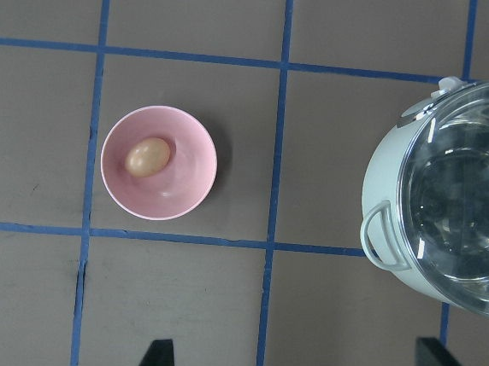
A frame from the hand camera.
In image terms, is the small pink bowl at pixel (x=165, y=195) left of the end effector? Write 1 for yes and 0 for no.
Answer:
1
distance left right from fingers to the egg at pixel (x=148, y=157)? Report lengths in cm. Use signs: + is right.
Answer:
-15.3
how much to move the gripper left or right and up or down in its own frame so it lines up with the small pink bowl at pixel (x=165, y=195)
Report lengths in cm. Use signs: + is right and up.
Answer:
[-13.6, 3.4]
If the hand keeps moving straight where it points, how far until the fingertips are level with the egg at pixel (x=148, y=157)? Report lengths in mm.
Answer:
341
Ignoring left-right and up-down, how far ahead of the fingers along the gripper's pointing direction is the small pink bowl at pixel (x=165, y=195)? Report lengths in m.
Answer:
0.352
